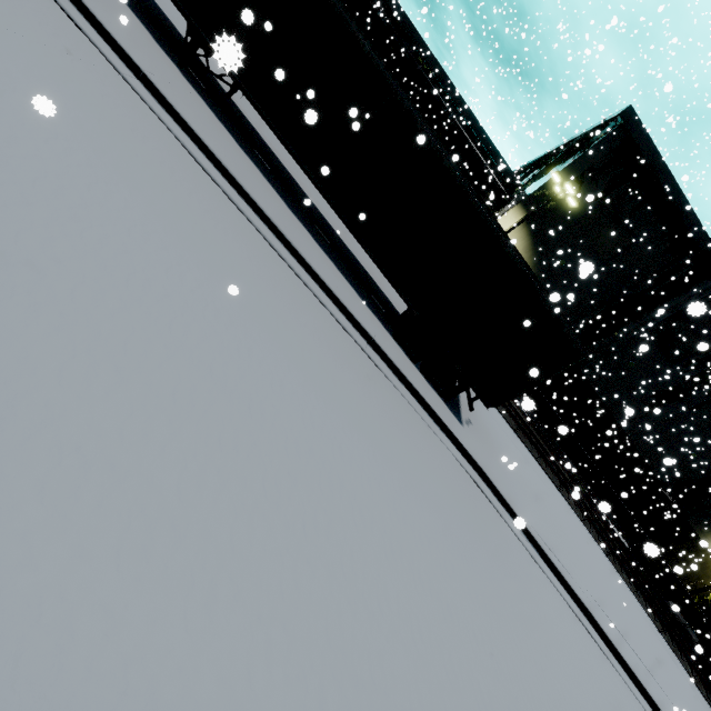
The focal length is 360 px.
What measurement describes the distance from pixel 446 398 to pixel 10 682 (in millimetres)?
9529

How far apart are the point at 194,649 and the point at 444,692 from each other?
3194mm

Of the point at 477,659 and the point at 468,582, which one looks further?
the point at 468,582

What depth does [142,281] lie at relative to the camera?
3.99m

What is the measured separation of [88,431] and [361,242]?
7.57 metres

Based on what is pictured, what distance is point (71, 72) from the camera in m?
5.36

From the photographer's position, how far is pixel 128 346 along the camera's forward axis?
3.37m

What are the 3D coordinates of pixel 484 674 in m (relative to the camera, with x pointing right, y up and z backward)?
(1.73, -4.27, -4.76)

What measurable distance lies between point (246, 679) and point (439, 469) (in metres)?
5.72

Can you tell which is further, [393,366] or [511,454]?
[511,454]

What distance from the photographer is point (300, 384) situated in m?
5.30

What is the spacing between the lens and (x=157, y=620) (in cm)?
234

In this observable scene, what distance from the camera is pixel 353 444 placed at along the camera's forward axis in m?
5.51

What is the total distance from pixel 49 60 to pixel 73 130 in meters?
1.59

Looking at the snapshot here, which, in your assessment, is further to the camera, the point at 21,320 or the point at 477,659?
the point at 477,659

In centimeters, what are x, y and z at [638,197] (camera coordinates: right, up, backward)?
(1914, 1072, -2406)

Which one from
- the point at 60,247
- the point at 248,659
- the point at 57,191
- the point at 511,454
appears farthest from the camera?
the point at 511,454

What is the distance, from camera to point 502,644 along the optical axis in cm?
554

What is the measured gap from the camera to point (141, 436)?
2975 mm

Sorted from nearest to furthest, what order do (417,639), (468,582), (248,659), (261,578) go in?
(248,659) → (261,578) → (417,639) → (468,582)

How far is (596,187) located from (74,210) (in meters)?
30.0

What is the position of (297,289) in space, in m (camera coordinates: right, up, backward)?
(-1.19, 1.35, -7.27)

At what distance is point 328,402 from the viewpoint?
565cm
